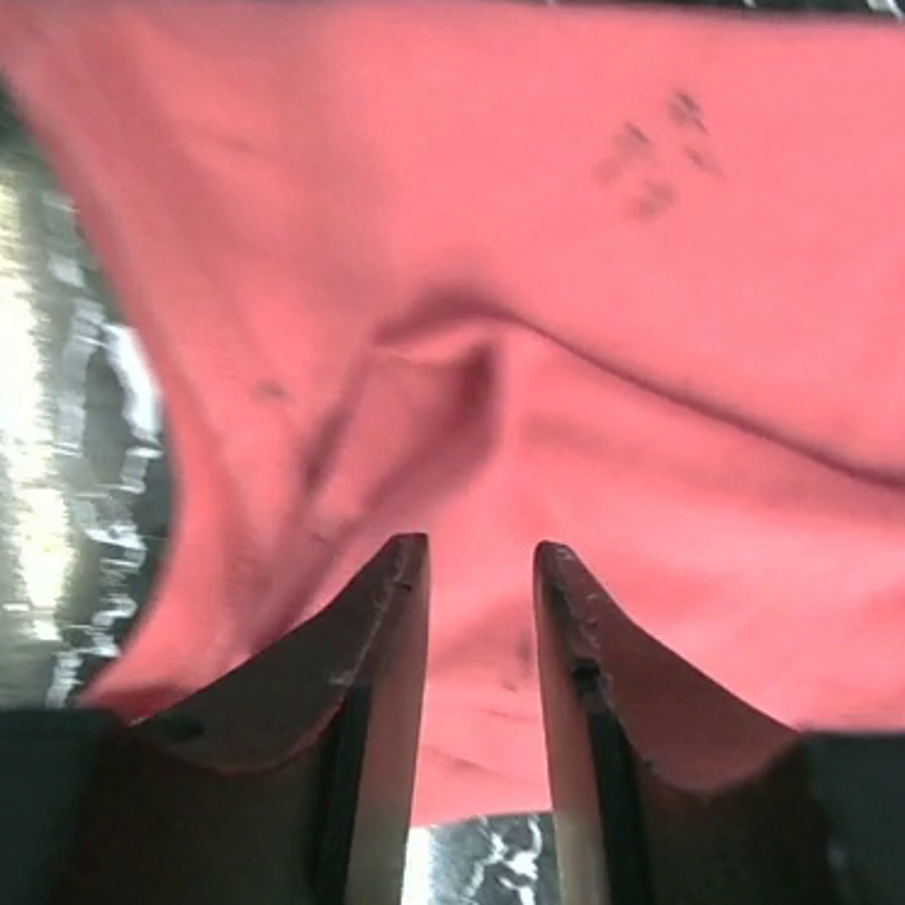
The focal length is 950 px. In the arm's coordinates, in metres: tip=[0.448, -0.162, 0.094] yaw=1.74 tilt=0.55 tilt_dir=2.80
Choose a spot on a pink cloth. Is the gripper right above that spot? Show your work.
Pink cloth: pixel (855, 327)
Where the gripper would land: (397, 407)
Gap right in the picture: about 0.115 m
Gap up in the picture: about 0.011 m
Picture right, in the arm's axes = (cos(yaw), sin(yaw)) = (cos(1.74), sin(1.74)) = (-0.168, 0.986)
Picture up, in the arm's axes = (-sin(yaw), cos(yaw)) = (-0.986, -0.168)
Move = gap right * picture right + gap up * picture up = 0.115 * (-0.168, 0.986) + 0.011 * (-0.986, -0.168) = (-0.030, 0.112) m
Target = tip + move = (0.448, -0.162) + (-0.030, 0.112) = (0.418, -0.050) m
Distance to move = sqrt((-0.030)^2 + 0.112^2) = 0.116 m
Lined up (within 0.02 m)? 0.116 >= 0.02, so no
